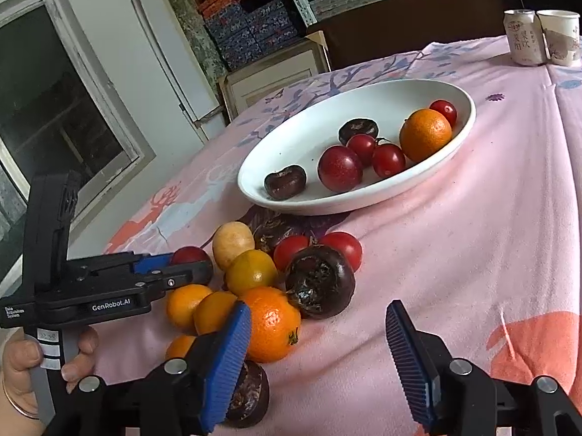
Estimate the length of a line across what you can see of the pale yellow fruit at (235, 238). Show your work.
True size ≈ 3.6 cm
Opposite edges: (213, 255), (249, 228)
Apparent size = √((249 − 213)² + (255 − 228)²) = 45 px
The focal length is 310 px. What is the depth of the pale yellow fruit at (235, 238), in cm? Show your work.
Distance = focal length × true size ÷ apparent size = 310 × 3.6 ÷ 45 = 24.8 cm
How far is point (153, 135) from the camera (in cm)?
129.8
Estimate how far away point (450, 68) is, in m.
0.44
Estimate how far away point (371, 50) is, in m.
1.15
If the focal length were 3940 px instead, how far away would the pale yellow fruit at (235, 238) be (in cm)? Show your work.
Distance = focal length × true size ÷ apparent size = 3940 × 3.6 ÷ 45 = 315.2 cm
